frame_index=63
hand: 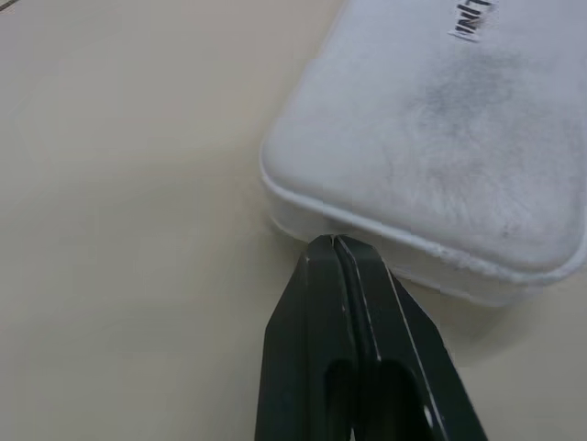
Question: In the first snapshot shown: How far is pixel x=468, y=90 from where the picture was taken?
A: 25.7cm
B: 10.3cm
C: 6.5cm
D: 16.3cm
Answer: B

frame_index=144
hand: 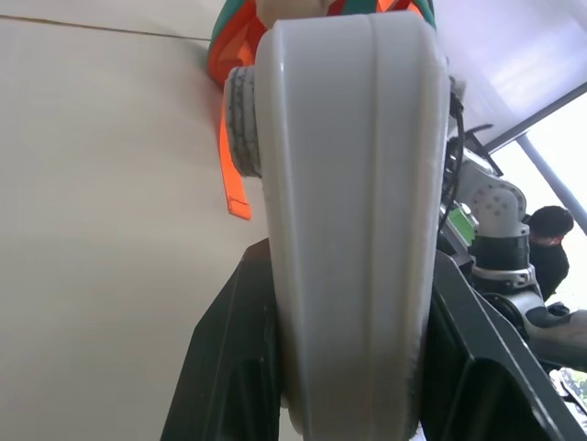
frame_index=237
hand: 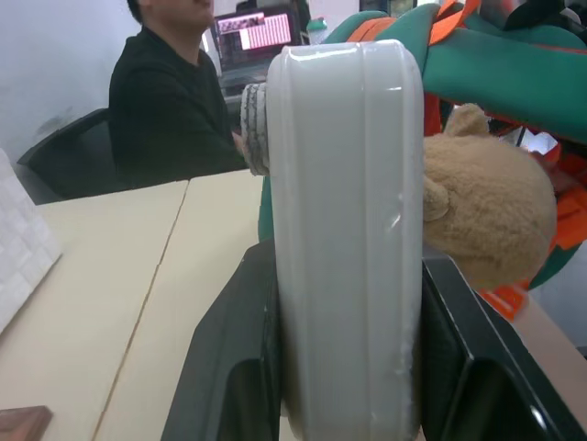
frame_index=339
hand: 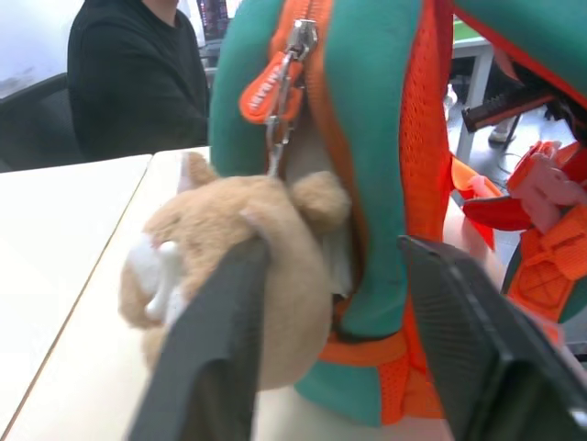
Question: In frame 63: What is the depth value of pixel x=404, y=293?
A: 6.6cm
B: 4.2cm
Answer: A

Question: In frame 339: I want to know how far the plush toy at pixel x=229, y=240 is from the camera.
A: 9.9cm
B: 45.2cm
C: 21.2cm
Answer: A

